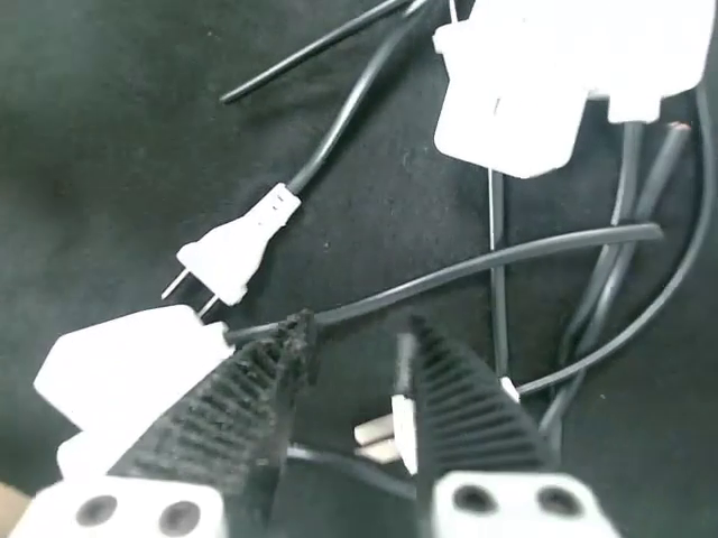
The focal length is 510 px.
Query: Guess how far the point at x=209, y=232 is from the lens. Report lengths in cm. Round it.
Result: 16 centimetres
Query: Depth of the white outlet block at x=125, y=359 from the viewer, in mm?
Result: 151 millimetres
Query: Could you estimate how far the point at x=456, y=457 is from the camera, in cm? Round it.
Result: 8 centimetres
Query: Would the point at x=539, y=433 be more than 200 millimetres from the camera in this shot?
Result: no
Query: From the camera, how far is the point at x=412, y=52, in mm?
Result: 153 millimetres
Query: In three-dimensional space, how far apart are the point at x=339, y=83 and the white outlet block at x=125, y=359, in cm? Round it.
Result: 10 centimetres
